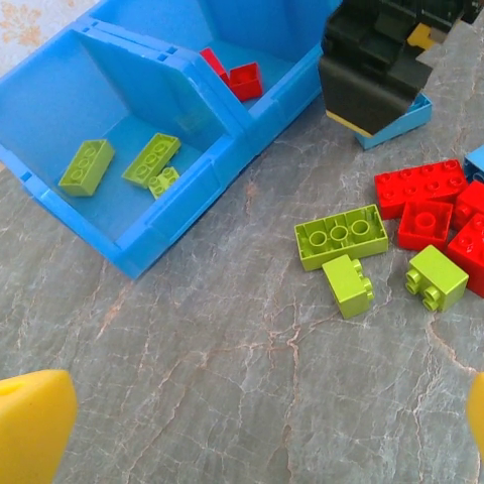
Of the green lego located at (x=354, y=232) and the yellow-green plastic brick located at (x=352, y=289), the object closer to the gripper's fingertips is the yellow-green plastic brick.
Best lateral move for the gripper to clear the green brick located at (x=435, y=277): left.
